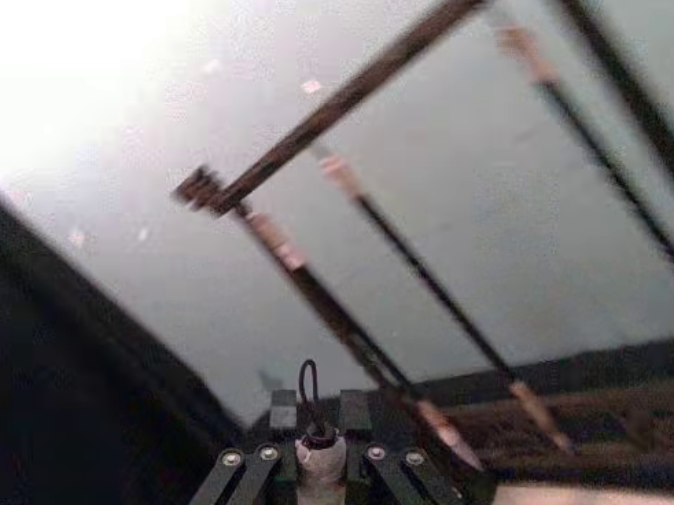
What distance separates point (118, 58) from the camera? Roughly 58.0 centimeters
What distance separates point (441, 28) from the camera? Roughly 24.0 centimeters
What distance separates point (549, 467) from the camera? Roughly 45.2 centimeters
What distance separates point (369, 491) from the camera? Roughly 13.7 centimeters
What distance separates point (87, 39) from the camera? Roughly 58.2 centimeters
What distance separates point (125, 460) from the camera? Roughly 92.1 centimeters
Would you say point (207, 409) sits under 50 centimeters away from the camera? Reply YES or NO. NO
